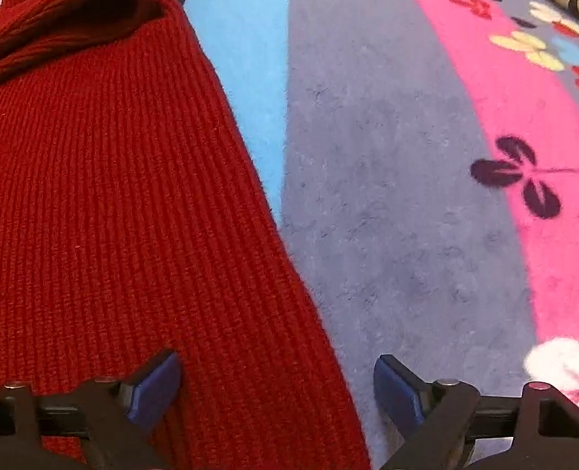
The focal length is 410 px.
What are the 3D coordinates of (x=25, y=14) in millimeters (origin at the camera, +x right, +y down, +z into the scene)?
(-214, -188, 253)

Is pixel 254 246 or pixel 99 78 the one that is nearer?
pixel 254 246

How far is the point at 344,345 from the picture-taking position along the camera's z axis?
0.164 meters

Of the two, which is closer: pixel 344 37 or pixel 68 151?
pixel 68 151

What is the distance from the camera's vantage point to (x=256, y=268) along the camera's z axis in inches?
6.00

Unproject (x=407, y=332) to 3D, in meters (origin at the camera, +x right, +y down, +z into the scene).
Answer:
(0.050, 0.041, 0.166)

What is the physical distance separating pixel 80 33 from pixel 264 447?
320mm

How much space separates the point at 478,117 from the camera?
24.1 centimetres

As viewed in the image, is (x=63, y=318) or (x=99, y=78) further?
(x=99, y=78)

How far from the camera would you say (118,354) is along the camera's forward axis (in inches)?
5.30

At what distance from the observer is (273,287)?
148mm

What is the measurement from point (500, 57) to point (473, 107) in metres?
0.097

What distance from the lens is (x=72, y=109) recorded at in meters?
0.237

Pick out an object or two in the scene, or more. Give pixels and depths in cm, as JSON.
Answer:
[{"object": "flowered blanket", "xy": [392, 202], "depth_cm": 20.2}, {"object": "red knit sweater", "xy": [33, 202], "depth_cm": 19.5}]

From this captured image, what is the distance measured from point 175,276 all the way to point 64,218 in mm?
83

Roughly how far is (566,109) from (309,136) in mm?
208

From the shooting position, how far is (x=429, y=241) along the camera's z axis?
0.190 metres

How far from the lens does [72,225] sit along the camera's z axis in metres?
0.185
